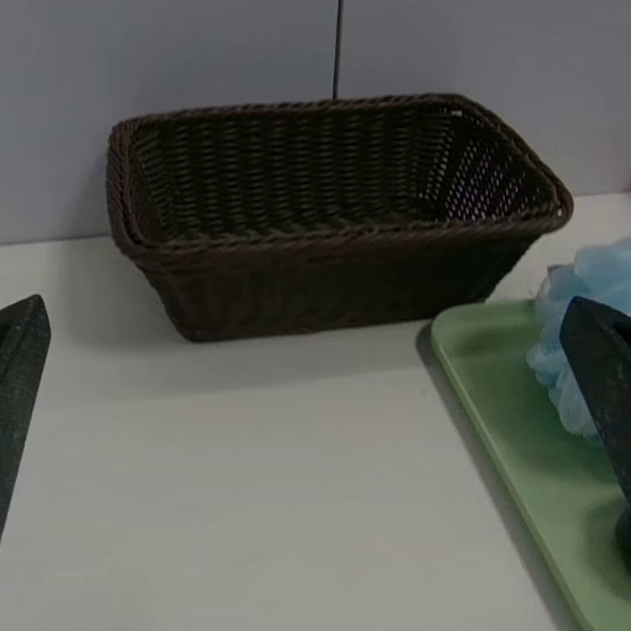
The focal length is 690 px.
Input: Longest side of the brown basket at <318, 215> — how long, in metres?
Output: 0.290 m
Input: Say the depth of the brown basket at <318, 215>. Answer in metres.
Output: 0.599 m
